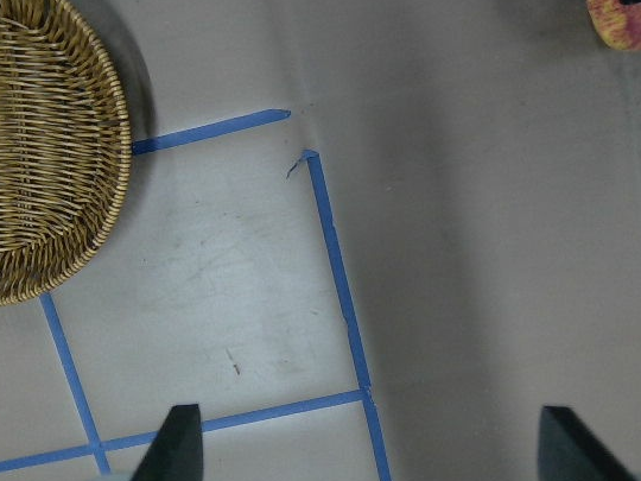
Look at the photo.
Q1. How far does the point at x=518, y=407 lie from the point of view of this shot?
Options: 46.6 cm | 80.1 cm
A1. 46.6 cm

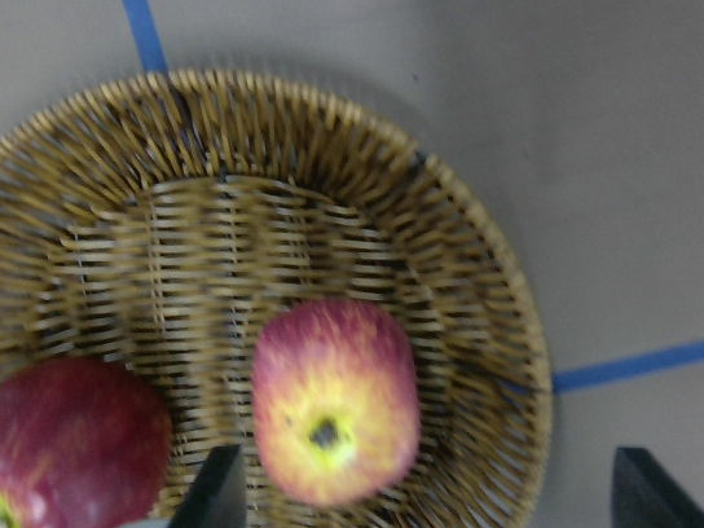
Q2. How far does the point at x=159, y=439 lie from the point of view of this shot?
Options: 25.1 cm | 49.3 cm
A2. 25.1 cm

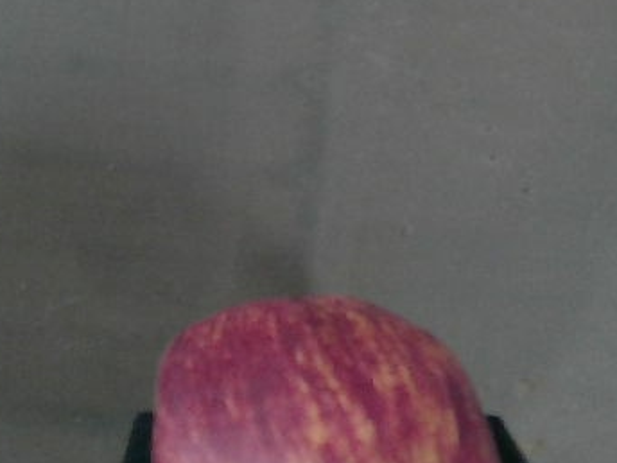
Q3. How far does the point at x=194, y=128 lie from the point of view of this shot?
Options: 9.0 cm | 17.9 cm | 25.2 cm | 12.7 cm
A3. 17.9 cm

